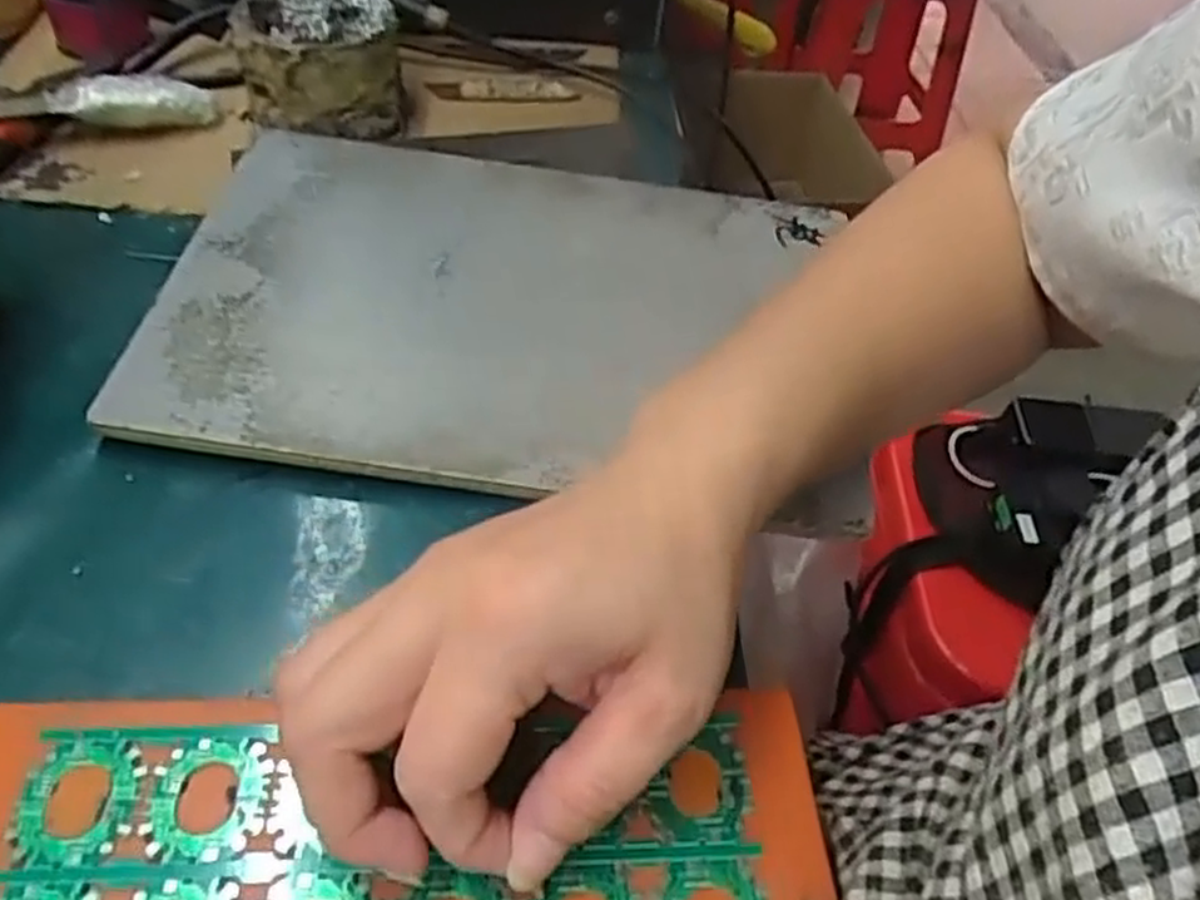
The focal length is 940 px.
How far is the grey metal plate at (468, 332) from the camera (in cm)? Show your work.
Edges: (90, 420), (840, 219)
True size ~ 34.3 cm
Size in the image = sqrt((840 - 90)**2 + (420 - 219)**2) = 776 px
Depth = focal length * true size / size in the image = 940 * 34.3 / 776 = 41.5 cm
